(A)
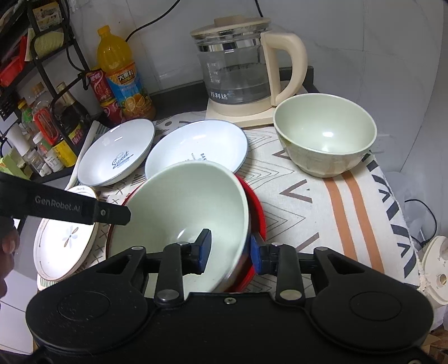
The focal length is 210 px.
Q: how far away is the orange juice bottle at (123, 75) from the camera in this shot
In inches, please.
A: 15 inches.
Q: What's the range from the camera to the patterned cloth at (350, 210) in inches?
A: 10 inches.
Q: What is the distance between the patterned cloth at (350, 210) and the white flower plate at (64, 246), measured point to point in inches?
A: 19 inches.
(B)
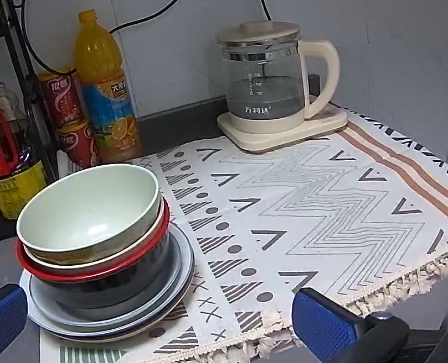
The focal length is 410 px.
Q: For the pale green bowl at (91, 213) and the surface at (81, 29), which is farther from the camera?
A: The surface at (81, 29).
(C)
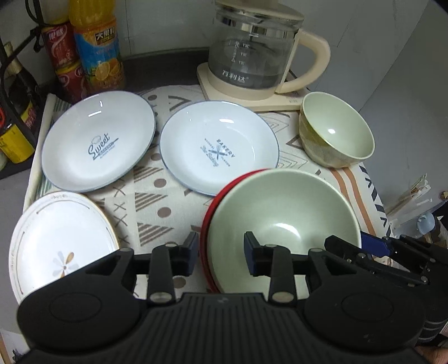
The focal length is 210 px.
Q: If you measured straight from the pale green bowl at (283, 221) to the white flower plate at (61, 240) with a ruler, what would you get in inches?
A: 11 inches.
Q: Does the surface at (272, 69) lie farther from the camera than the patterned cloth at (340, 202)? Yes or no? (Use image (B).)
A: Yes.
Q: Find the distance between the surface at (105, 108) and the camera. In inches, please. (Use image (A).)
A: 18 inches.
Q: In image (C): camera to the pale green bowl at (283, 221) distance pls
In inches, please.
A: 9 inches.
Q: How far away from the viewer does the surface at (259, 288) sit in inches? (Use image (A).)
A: 8 inches.
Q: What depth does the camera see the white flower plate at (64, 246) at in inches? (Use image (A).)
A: 11 inches.
